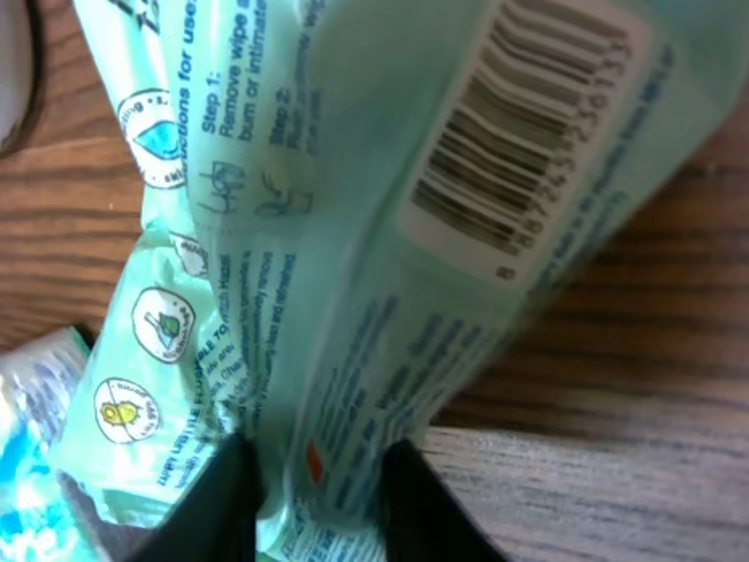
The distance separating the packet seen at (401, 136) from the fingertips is 0.06 meters.
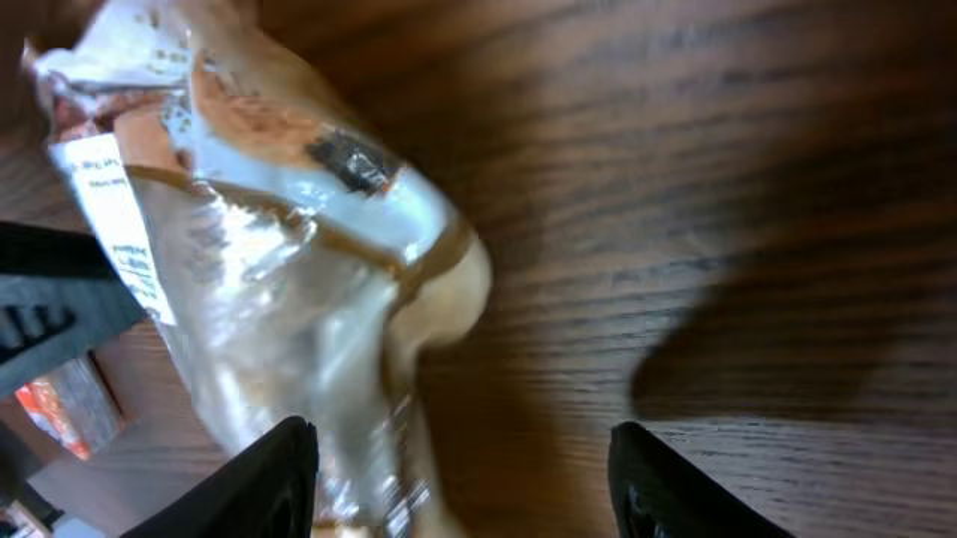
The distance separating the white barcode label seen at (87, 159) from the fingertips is 0.11 meters.
